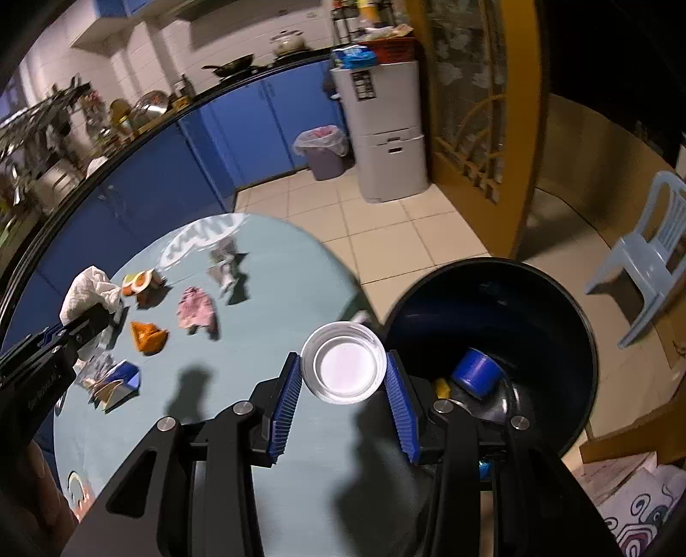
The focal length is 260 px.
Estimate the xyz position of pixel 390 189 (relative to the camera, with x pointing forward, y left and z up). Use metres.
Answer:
(1.224, -0.234, 0.505)

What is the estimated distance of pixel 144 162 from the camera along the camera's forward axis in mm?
734

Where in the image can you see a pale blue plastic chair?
(643, 253)

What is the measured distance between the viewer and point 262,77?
1.124 metres

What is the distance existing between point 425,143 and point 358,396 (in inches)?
53.23

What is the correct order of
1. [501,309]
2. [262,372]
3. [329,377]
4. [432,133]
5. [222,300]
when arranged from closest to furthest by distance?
[329,377] → [262,372] → [222,300] → [501,309] → [432,133]

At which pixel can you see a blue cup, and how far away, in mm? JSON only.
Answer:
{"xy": [476, 372], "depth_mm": 340}

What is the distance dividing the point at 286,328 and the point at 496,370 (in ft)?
1.011

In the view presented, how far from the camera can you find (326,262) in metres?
0.256

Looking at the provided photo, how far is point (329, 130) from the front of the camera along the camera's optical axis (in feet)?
4.621

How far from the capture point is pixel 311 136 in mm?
1410

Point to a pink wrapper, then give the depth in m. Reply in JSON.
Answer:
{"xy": [195, 309], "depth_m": 0.230}

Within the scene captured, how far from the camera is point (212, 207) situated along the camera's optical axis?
1.316 metres

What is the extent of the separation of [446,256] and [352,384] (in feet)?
3.166

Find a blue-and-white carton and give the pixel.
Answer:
(118, 384)

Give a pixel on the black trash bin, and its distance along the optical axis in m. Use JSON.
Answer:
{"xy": [536, 326], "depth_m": 0.242}

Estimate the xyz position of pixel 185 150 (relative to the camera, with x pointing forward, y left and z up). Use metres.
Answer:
(1.052, 0.829, 0.739)

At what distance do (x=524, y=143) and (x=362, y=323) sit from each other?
69.6 cm

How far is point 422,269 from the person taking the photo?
3.159 feet

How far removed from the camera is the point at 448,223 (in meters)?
1.088

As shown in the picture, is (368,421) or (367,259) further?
(367,259)

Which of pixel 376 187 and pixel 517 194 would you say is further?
pixel 376 187

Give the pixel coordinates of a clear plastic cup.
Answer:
(344, 362)
